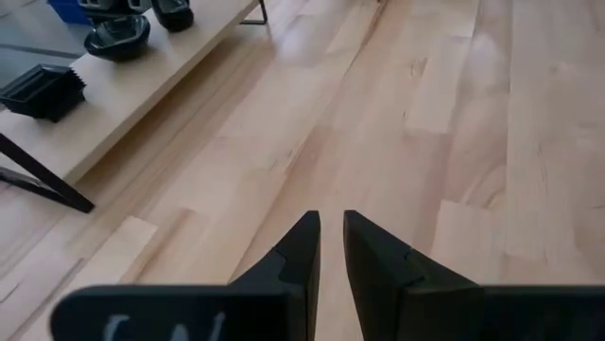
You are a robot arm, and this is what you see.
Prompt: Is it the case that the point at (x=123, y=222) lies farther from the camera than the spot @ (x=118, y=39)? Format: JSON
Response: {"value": false}

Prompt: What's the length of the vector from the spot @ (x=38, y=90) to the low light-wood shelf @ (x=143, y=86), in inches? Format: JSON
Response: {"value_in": 4.1}

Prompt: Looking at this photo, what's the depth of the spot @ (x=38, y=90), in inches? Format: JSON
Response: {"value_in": 13.0}

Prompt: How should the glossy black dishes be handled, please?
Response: Gently, gripping by the rim.

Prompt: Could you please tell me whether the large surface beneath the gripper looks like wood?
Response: Yes, it does.

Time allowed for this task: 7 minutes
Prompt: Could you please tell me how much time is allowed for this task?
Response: The time allowed for this task is 7 minutes.

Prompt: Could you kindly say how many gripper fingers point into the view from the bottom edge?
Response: Two.

